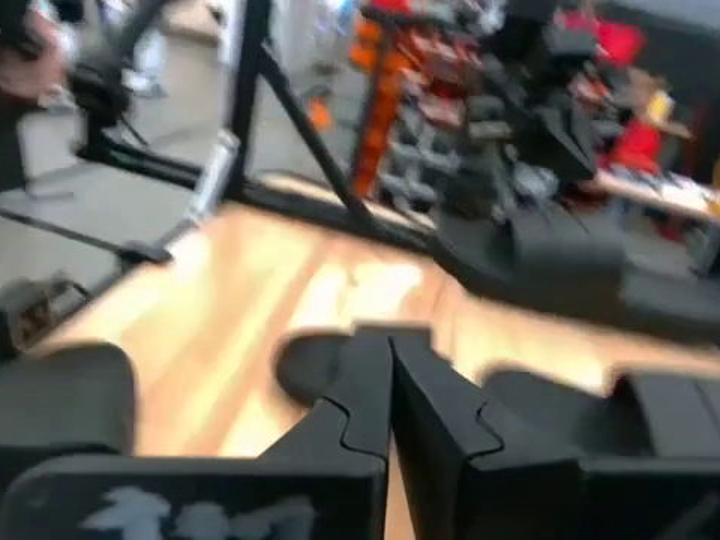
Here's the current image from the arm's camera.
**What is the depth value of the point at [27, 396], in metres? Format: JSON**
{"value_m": 0.283}

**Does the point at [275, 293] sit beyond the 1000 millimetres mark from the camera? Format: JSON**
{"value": false}

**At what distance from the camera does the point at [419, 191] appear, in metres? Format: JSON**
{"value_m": 2.300}

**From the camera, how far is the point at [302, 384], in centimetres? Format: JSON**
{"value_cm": 40.3}

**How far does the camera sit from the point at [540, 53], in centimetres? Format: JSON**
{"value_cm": 47.7}

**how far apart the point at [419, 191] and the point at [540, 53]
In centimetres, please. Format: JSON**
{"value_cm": 183.3}

